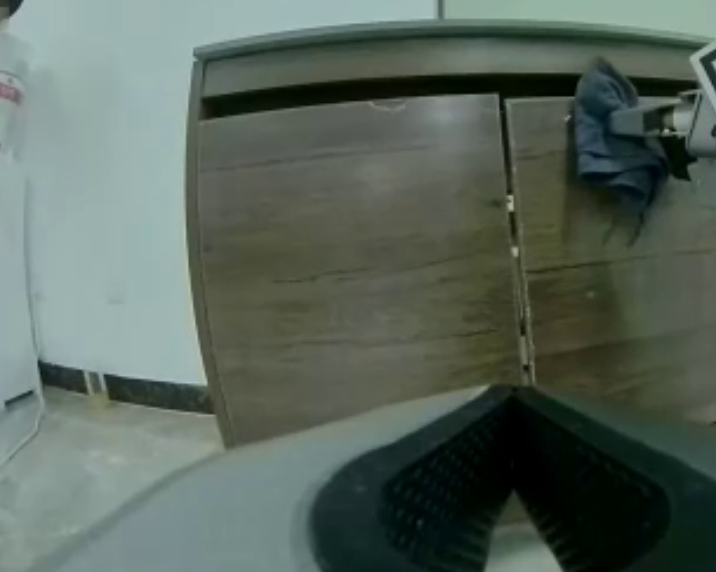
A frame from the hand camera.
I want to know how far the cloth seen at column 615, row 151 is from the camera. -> The cloth seen at column 615, row 151 appears at a camera distance of 274 millimetres.
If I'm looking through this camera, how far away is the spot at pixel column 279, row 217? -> Seen from the camera, the spot at pixel column 279, row 217 lies at a depth of 408 millimetres.
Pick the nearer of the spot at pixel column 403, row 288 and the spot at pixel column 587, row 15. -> Of the spot at pixel column 403, row 288 and the spot at pixel column 587, row 15, the shallower in depth is the spot at pixel column 403, row 288.
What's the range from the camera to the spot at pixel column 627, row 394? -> The spot at pixel column 627, row 394 is at a depth of 338 millimetres.
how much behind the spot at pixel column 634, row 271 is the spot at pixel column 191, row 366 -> Along the viewing axis, the spot at pixel column 191, row 366 lies beyond the spot at pixel column 634, row 271 by 809 millimetres.
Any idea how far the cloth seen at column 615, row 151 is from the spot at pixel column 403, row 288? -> The direct distance between the cloth seen at column 615, row 151 and the spot at pixel column 403, row 288 works out to 271 millimetres.
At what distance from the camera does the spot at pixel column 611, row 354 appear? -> The camera is separated from the spot at pixel column 611, row 354 by 337 millimetres.
